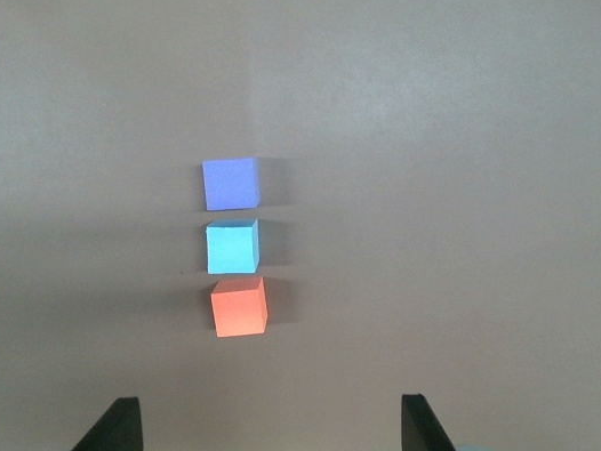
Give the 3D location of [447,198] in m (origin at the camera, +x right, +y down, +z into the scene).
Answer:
(0.198, -0.037, 0.597)

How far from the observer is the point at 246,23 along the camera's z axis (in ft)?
1.838

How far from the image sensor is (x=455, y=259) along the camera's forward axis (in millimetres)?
612

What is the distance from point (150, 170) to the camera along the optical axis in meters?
0.594

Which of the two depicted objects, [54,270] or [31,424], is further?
[31,424]

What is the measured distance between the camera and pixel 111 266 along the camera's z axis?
24.34 inches

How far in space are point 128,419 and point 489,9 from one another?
1.983ft

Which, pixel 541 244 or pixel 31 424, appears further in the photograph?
pixel 31 424

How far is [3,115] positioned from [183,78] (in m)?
0.244

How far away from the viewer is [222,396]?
65.3 cm

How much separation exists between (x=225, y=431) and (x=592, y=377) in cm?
55.6

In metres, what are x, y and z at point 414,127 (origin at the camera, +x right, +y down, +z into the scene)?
(0.148, -0.128, 0.581)

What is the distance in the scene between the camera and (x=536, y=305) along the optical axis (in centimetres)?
62.3

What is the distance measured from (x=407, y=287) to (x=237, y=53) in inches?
15.21

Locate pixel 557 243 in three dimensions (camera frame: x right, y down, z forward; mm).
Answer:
(355, 25, 606)

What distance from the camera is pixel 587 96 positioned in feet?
1.875

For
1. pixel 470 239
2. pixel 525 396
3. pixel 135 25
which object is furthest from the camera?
pixel 525 396

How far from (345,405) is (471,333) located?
214 millimetres

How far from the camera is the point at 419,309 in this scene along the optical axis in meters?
0.626

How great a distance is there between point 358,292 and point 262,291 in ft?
0.447

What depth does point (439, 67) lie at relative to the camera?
56.7 centimetres

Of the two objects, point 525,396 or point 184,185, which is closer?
point 184,185

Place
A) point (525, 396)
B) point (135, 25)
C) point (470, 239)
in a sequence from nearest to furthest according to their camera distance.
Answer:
1. point (135, 25)
2. point (470, 239)
3. point (525, 396)
